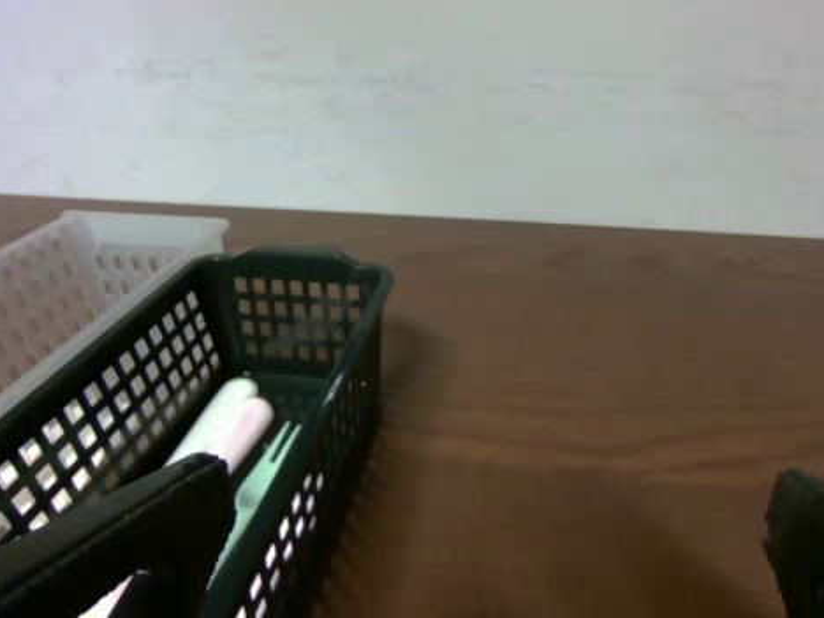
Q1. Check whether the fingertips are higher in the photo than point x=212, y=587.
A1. Yes.

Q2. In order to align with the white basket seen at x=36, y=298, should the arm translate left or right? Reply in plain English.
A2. The white basket seen at x=36, y=298 is positioned to the gripper's left.

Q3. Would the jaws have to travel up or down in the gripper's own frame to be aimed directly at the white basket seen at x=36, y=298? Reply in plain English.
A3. In the gripper frame, the vertical direction toward the white basket seen at x=36, y=298 is down.

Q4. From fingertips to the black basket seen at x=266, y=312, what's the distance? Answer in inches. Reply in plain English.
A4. Straight-line range from the fingertips to the black basket seen at x=266, y=312: 12.4in.

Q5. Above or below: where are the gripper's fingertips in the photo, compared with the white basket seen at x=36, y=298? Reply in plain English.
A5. In the photo, the gripper's fingertips are below the white basket seen at x=36, y=298.

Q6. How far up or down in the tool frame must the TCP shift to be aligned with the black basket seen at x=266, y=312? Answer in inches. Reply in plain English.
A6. The gripper's vertical error to the black basket seen at x=266, y=312, expressed in its own frame, is 3.6in down.

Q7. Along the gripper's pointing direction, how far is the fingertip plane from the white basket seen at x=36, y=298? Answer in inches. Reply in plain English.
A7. Ignoring sideways offset, the white basket seen at x=36, y=298 is ahead of the fingertips along the gripper's pointing direction by 9.9in.

